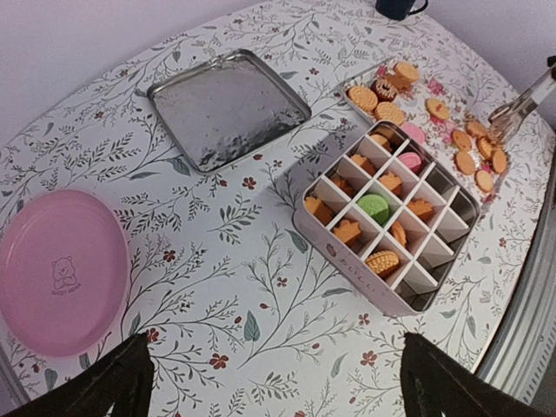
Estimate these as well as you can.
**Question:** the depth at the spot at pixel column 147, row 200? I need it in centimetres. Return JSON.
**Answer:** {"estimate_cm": 33.4}

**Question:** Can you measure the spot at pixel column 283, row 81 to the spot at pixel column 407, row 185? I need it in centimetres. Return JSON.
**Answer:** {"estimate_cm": 23.8}

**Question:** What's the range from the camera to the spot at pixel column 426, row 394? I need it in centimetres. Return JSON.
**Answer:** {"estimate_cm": 7.4}

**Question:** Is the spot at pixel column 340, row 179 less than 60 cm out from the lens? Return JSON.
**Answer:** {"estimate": true}

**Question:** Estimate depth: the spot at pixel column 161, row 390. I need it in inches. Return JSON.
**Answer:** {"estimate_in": 9.9}

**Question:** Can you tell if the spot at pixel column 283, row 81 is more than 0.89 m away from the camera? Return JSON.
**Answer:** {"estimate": false}

